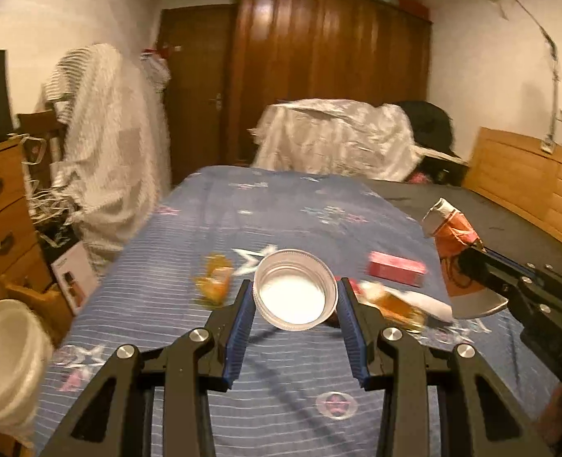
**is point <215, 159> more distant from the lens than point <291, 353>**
Yes

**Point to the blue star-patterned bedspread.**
<253, 210>

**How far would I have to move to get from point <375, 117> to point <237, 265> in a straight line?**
1691 mm

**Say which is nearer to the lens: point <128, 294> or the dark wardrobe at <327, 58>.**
Point <128, 294>

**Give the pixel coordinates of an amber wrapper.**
<401, 308>

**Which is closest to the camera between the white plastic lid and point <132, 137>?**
The white plastic lid

